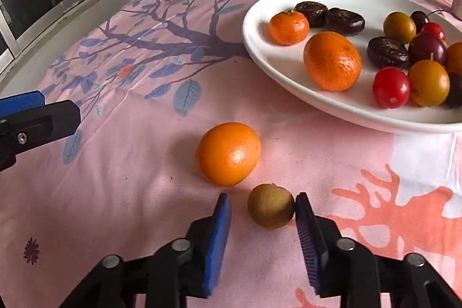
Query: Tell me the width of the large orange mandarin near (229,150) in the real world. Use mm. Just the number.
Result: 39
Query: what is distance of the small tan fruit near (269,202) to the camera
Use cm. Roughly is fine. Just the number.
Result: 12
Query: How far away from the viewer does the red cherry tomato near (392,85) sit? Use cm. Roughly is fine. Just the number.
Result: 14
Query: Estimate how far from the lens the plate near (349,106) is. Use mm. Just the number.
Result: 124
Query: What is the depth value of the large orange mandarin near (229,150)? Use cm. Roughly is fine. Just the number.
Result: 13
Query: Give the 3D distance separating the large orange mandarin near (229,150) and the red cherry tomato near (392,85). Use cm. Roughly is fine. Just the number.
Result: 12
